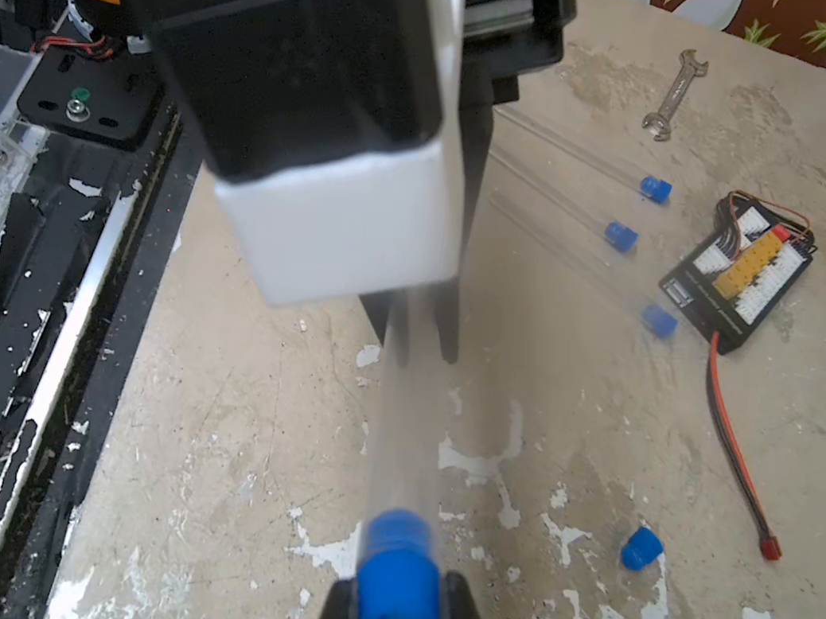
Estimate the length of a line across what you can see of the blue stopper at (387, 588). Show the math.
True span ≈ 1.4 cm
Edges: (357, 588), (439, 588)
Span in the image = 439 − 357 = 82 px
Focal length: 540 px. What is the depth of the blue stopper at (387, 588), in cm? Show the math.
Depth = focal length × true span / span in the image = 540 × 1.4 / 82 = 9.2 cm
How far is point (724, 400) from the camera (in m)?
0.378
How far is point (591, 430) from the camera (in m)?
0.340
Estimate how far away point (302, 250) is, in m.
0.073
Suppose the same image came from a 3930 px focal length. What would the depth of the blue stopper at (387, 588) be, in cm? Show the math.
Depth = focal length × true span / span in the image = 3930 × 1.4 / 82 = 67.1 cm
